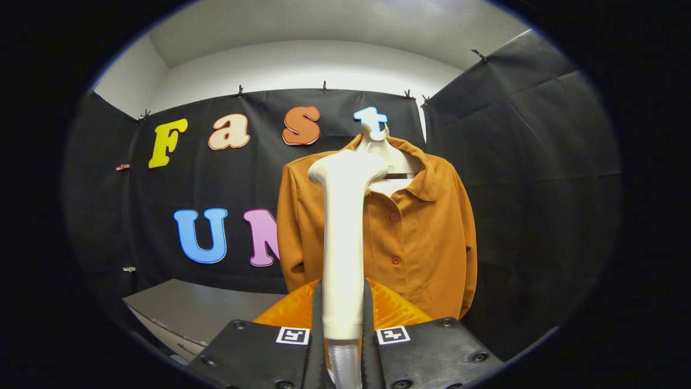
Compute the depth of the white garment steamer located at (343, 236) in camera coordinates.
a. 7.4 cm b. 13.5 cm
b.
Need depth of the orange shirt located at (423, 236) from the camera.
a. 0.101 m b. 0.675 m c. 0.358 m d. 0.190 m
c.
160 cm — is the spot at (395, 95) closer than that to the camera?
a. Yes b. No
a.
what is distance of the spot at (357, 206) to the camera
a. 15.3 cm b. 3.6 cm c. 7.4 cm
a.
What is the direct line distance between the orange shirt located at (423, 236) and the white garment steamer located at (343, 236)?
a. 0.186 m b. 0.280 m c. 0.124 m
b.
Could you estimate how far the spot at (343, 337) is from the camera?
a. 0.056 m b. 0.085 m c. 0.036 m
b.
